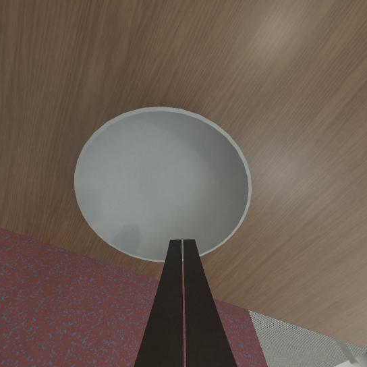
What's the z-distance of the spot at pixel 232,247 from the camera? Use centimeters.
24.6 cm
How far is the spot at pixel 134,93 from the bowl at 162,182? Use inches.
3.9 in
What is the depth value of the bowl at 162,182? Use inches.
7.5 in
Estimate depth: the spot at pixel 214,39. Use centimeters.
13.8 cm
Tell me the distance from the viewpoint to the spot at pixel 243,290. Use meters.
0.294 m
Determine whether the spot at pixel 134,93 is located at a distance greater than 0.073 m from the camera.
yes
